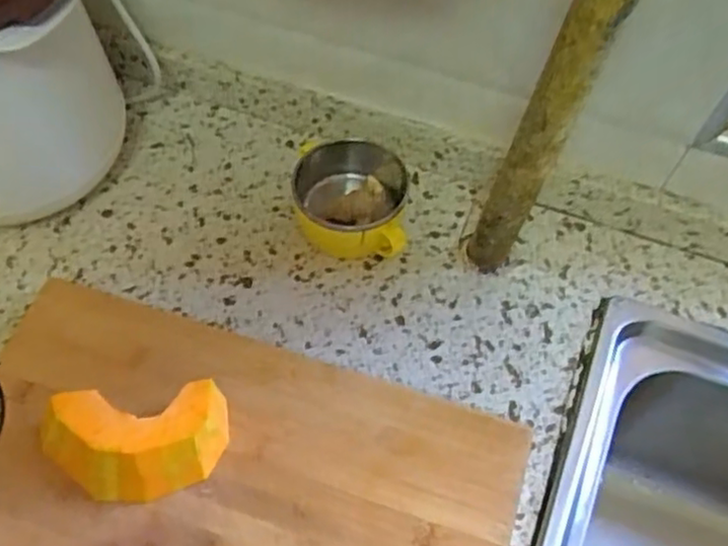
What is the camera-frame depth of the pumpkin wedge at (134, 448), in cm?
47.2
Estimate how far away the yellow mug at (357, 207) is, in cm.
60.2
